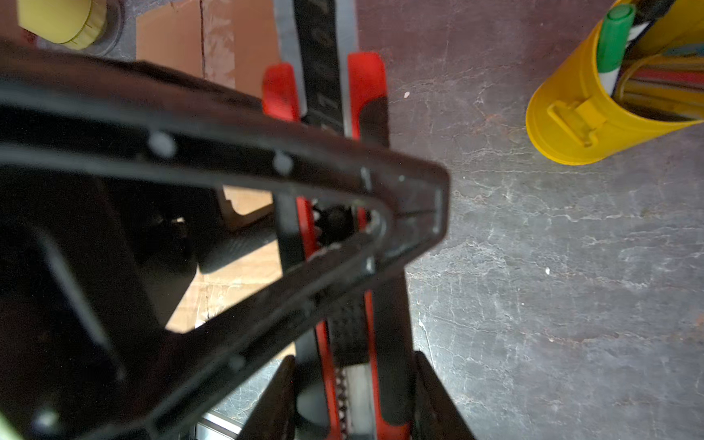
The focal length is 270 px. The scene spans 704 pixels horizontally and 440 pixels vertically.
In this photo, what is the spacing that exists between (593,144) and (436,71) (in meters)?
0.170

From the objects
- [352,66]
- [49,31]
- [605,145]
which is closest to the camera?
[352,66]

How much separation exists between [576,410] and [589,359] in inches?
1.95

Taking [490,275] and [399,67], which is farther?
[399,67]

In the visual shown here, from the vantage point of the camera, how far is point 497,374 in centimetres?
29.1

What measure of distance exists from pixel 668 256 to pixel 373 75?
1.177 feet

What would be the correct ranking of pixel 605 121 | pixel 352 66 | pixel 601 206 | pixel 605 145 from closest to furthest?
pixel 352 66
pixel 605 121
pixel 605 145
pixel 601 206

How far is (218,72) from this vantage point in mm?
177

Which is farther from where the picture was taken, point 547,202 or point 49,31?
point 49,31

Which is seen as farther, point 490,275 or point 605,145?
point 490,275

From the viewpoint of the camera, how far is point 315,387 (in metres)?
0.071

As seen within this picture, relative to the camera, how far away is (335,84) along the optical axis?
0.062 metres

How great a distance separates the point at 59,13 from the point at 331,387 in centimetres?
56.5

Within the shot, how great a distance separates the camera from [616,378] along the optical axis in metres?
0.267

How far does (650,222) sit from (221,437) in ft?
1.778

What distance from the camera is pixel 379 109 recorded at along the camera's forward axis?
62 millimetres

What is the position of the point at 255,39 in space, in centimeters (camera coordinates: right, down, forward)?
(-6.3, -11.0, 17.4)

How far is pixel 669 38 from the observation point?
0.192m

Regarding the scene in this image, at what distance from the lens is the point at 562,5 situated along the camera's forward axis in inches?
11.13

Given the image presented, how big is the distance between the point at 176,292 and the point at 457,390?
31.0 cm

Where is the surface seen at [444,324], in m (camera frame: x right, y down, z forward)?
(0.102, 0.107, 0.304)

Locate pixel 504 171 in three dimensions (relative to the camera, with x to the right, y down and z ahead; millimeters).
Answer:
(162, -49, 293)

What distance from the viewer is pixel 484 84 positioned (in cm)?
29.9
